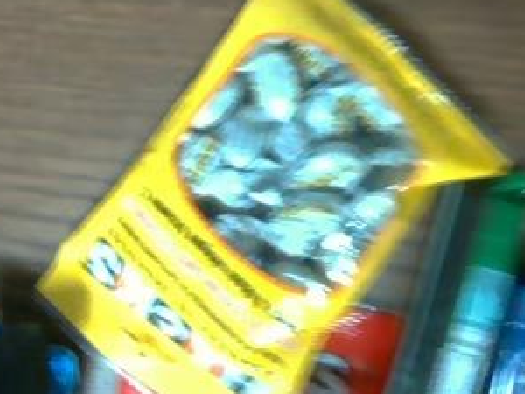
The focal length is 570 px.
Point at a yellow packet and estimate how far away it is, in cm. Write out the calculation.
Location: (223, 256)
Endpoints: (130, 376), (405, 47)
Size in the image = sqrt((405 - 130)^2 + (376 - 47)^2) = 429 px
True size: about 16.8 cm
Depth = focal length * true size / size in the image = 570 * 16.8 / 429 = 22.3 cm
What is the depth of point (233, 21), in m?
0.22
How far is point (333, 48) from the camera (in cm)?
20.0
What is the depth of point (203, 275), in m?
0.21
